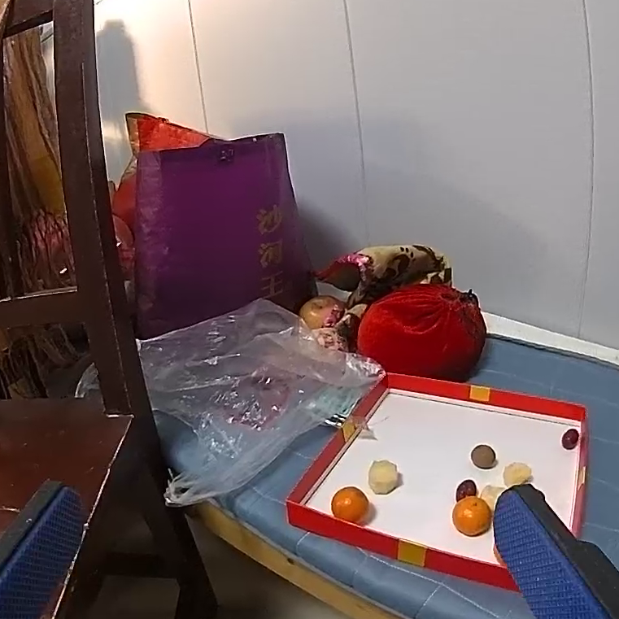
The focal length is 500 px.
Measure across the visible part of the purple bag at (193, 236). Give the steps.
True size ≈ 23.3 cm
Edge pixels: (135, 246), (298, 218)
Size in pixels = √((298 − 135)² + (246 − 218)²) = 165 px
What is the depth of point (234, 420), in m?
0.566
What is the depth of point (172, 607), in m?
0.700
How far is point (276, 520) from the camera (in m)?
0.457
